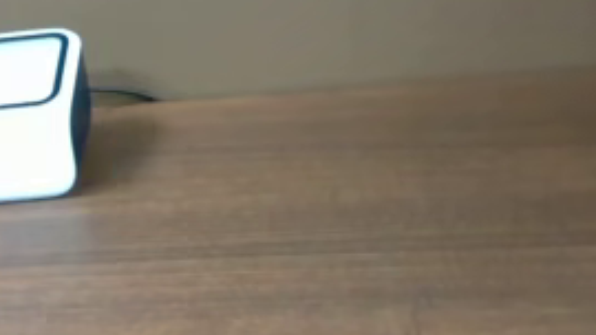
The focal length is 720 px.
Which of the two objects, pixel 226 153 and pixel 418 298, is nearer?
pixel 418 298

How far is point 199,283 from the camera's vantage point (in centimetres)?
41.2

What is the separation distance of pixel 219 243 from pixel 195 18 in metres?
0.24

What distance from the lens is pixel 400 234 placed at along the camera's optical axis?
0.44 meters

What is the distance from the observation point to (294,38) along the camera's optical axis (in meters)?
0.61

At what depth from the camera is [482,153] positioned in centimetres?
52.0

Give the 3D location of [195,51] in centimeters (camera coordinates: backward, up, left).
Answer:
(-61.4, 10.1, 9.0)

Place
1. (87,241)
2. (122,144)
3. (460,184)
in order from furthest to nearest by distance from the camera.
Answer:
(122,144), (460,184), (87,241)

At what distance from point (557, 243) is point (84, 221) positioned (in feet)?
0.97

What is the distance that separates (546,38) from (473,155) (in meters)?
0.17

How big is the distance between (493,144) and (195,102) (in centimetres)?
25.5

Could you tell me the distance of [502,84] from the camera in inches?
24.41

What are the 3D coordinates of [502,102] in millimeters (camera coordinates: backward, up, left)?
(-590, 54, -165)

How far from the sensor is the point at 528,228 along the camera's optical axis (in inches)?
17.32

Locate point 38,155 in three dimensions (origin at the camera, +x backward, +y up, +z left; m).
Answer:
(-0.481, 0.008, 0.178)

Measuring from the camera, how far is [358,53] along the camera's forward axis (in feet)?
2.04

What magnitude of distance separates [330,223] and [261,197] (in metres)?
0.06

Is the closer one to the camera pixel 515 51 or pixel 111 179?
pixel 111 179

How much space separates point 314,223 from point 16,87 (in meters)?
0.23

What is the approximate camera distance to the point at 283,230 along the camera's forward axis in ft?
1.48

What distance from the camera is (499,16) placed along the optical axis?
612 millimetres

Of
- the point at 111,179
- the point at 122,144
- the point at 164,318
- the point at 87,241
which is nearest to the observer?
the point at 164,318

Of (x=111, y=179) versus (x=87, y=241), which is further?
(x=111, y=179)
